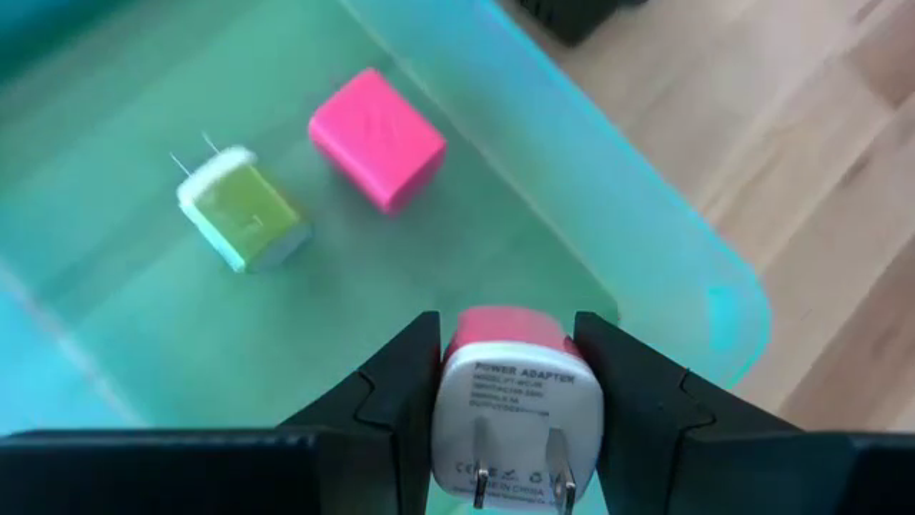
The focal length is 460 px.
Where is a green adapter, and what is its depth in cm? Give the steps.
Position in the image: (245, 212)
Opposite edges: (204, 165), (278, 263)
Apparent size = sqrt((278 - 204)^2 + (263 - 165)^2) = 123 px
Actual size: about 4.3 cm
Depth = focal length * actual size / apparent size = 460 * 4.3 / 123 = 16.1 cm
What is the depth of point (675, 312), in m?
0.21
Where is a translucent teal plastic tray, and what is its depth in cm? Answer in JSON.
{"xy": [672, 272], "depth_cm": 20.9}
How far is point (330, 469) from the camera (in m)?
0.04
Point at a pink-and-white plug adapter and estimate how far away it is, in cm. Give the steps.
Position in the image: (511, 408)
Opposite edges: (436, 396), (602, 427)
Apparent size = sqrt((602 - 436)^2 + (427 - 396)^2) = 169 px
Actual size: about 2.9 cm
Depth = focal length * actual size / apparent size = 460 * 2.9 / 169 = 7.9 cm
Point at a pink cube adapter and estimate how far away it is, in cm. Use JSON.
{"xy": [378, 139], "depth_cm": 16.9}
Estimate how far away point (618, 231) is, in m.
0.21
